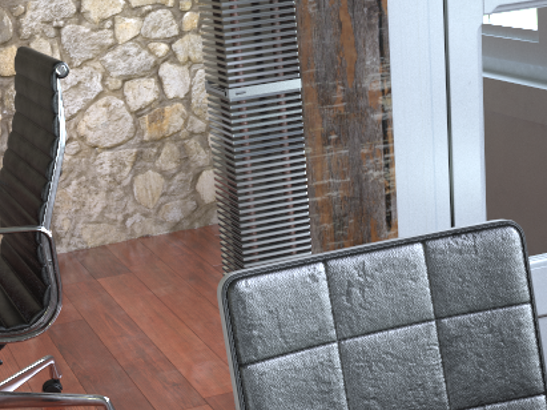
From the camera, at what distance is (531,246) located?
201 centimetres

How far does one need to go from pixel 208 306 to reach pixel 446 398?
2514 millimetres

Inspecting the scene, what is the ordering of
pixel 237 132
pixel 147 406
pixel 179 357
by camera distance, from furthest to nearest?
pixel 179 357
pixel 147 406
pixel 237 132

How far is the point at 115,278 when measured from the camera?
14.4 ft

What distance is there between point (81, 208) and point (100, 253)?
21 centimetres

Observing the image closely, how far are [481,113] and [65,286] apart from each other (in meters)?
2.71

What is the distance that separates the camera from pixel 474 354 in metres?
1.57

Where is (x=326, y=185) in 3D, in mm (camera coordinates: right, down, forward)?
(80, -29, 1815)

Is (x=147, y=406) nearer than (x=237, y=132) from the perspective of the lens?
No

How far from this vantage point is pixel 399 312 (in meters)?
1.54

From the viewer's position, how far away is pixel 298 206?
5.88ft

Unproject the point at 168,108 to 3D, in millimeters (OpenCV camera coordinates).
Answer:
(-431, -395, 4809)

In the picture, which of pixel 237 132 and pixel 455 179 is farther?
pixel 455 179

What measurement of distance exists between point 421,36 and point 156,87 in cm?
304

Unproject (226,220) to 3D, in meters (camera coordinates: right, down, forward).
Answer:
(-0.07, 0.02, 1.83)

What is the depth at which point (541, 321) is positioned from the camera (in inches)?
81.0

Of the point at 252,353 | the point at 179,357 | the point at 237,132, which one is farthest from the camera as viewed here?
the point at 179,357

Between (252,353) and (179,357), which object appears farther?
(179,357)

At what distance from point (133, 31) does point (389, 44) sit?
3013 millimetres

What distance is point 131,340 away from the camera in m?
3.78

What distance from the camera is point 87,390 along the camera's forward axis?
341cm

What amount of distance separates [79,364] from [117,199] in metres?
1.32

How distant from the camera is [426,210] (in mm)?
1903
